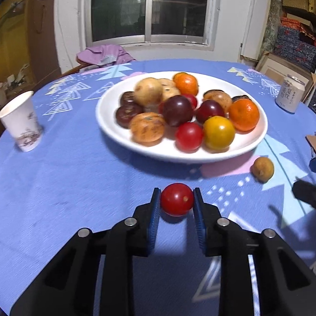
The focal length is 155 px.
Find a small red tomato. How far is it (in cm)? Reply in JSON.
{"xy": [176, 199], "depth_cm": 10.9}
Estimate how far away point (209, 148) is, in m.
0.171
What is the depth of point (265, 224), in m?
0.127
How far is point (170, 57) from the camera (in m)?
1.159
